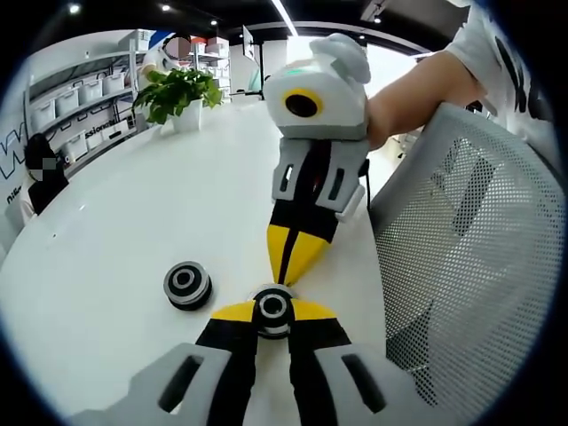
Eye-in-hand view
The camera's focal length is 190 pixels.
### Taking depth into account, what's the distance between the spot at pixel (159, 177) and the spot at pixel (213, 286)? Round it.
Just about 0.29 meters.

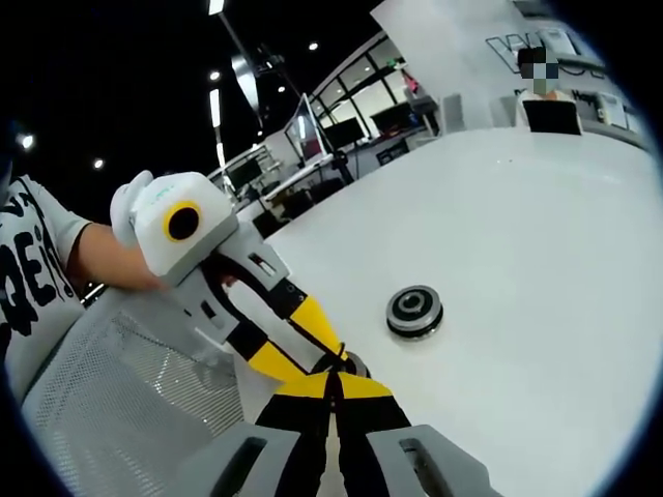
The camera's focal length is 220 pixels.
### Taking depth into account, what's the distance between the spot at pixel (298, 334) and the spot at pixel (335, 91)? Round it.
Just about 4.45 meters.

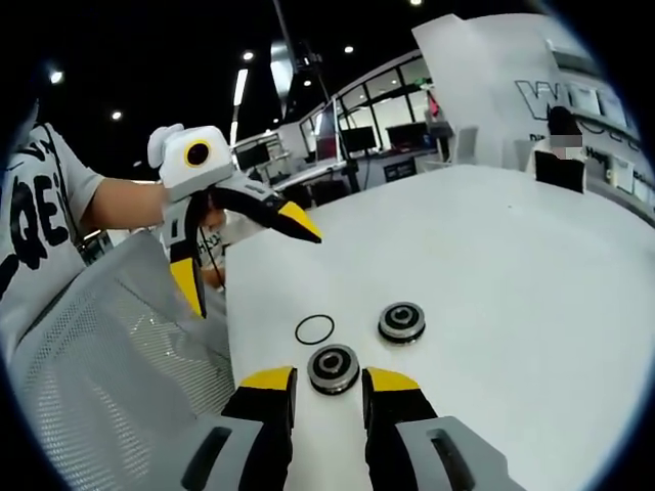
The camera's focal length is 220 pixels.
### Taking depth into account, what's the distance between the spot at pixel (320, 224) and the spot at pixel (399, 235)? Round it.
Just about 0.21 meters.

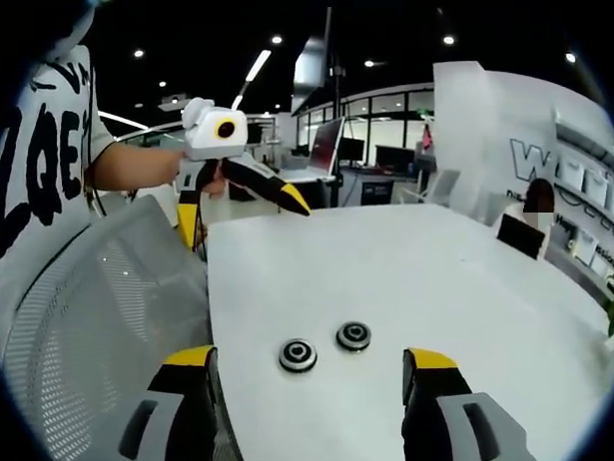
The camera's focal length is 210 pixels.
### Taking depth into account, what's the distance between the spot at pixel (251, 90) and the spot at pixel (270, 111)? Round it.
Just about 0.90 meters.

